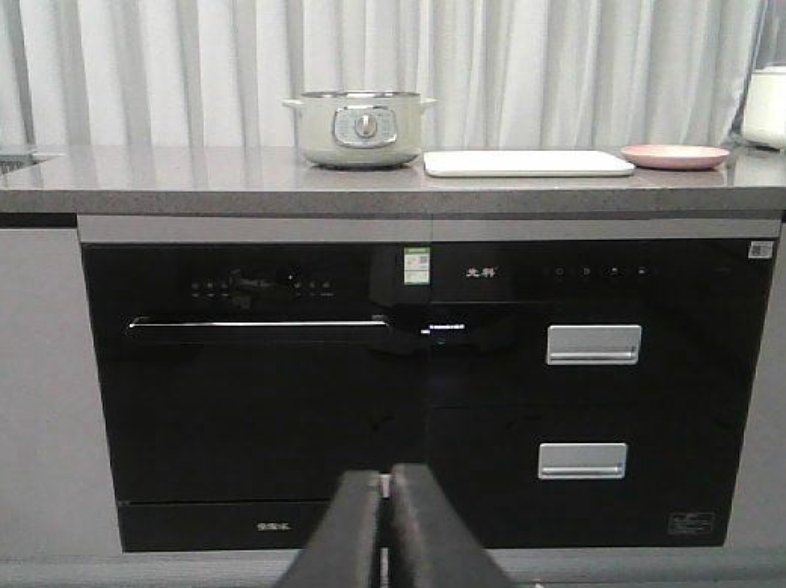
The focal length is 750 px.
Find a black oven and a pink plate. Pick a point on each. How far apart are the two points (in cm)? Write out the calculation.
Black oven: at (566, 380), depth ≈ 136.1 cm
Pink plate: at (690, 162), depth ≈ 137.6 cm
Gap in the image plane ≈ 46.1 cm
Depth gap = 137.6 - 136.1 = 1.5 cm
Total distance = √(gap in the image plane² + depth gap²) = √(46.1² + 1.5²) = 46.1 cm
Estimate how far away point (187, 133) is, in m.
1.83
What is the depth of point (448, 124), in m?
1.82
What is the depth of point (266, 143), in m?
1.82
